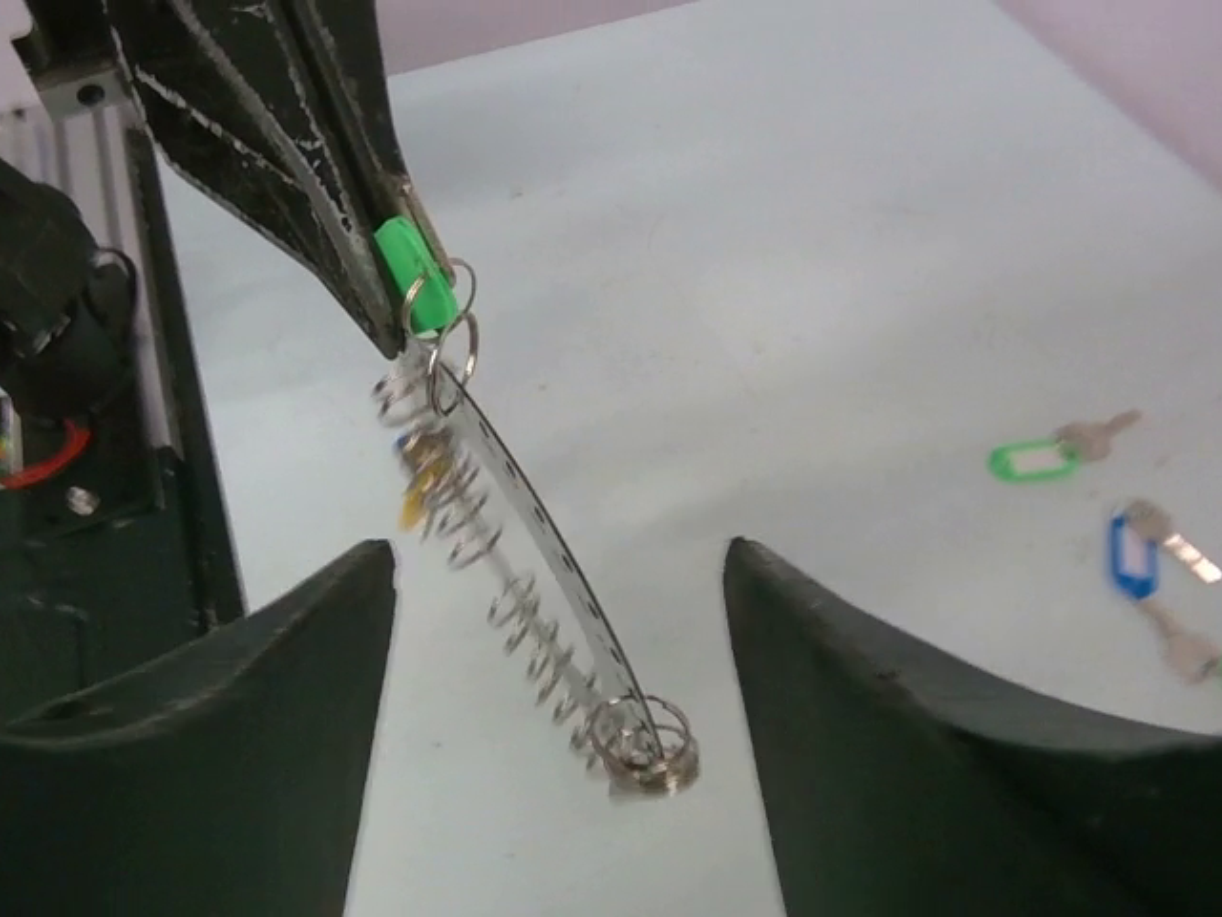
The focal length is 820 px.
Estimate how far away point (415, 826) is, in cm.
37.7
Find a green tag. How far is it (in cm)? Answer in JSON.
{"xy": [401, 239], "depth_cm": 15.8}
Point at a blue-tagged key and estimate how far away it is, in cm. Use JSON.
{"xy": [1131, 553], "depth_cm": 43.5}
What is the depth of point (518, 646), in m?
0.419
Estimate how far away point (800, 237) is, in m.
0.561
